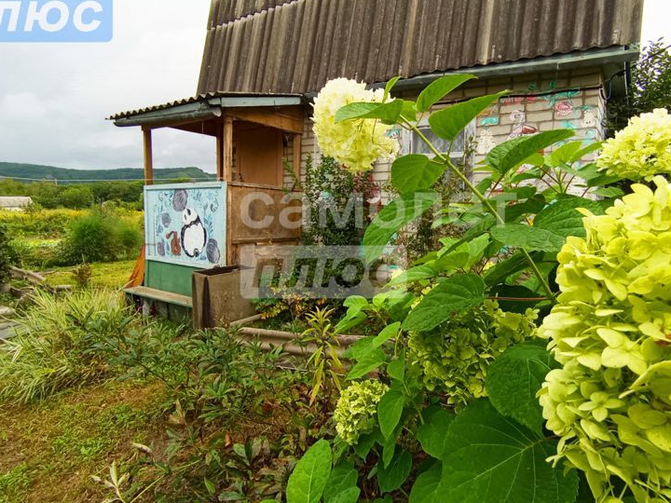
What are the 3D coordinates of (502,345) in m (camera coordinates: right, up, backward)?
(0.35, -0.19, -0.76)

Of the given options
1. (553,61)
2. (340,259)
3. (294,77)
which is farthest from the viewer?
(294,77)

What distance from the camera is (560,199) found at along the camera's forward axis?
764 mm

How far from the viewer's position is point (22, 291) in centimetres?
681

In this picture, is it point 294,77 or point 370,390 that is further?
point 294,77

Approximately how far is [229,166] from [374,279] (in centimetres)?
224

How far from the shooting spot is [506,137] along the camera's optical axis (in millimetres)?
4047

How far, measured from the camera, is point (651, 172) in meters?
0.80

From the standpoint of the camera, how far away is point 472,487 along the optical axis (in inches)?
21.8

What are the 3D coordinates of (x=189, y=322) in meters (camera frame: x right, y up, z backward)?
(-1.73, -0.86, -4.76)

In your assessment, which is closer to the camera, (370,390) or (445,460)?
(445,460)

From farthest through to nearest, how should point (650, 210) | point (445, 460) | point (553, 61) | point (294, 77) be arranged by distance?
point (294, 77) > point (553, 61) > point (445, 460) > point (650, 210)

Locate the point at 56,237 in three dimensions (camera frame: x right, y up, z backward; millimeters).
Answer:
(-10282, 547, -15141)

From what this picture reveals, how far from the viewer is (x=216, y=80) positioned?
6717mm

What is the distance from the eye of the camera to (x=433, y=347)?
779mm

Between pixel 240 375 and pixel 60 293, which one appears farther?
pixel 60 293

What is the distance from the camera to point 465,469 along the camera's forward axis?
1.88 feet

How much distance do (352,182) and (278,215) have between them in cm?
122

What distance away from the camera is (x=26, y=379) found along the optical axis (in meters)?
3.22

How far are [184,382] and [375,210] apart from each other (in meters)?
3.15

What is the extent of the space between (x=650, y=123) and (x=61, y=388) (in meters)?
4.04

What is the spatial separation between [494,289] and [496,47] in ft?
13.6

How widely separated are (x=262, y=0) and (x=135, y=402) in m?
6.52
